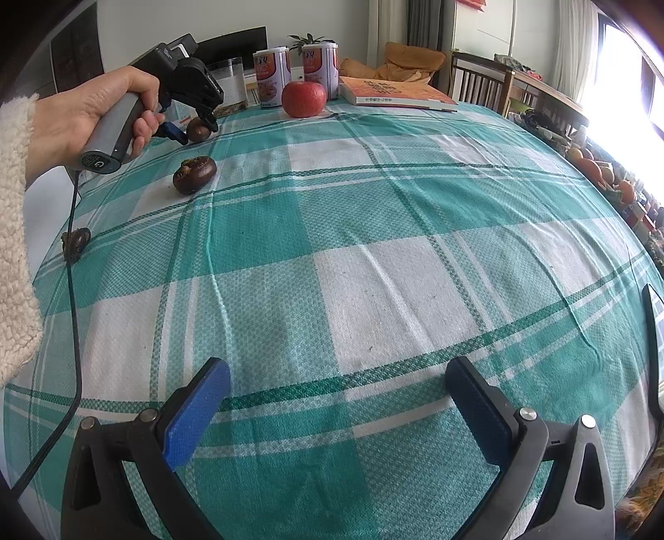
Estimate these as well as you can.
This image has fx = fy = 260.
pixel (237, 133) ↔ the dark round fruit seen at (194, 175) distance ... 151 millimeters
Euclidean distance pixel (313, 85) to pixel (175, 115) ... 269 millimeters
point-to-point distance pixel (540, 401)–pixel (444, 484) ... 66 millimeters
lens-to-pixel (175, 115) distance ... 323 millimeters
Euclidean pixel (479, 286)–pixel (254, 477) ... 153 millimeters
